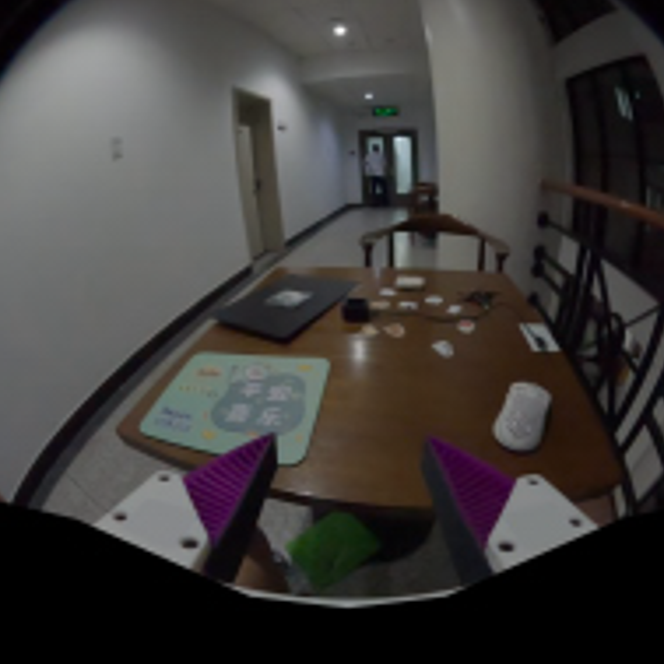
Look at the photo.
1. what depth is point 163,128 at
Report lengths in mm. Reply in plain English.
Measured from the camera, point 163,128 is 1581 millimeters away.
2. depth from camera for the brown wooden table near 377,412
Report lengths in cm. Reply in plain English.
From the lens, the brown wooden table near 377,412 is about 39.0 centimeters away.
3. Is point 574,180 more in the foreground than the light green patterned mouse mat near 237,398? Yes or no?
No.
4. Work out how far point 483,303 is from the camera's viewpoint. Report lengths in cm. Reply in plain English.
In camera coordinates, point 483,303 has a depth of 62.8 centimeters.
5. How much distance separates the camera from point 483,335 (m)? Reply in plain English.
Point 483,335 lies at roughly 0.524 meters from the camera.
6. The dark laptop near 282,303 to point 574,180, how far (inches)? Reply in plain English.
A string stretched from the dark laptop near 282,303 to point 574,180 would measure 195.0 inches.
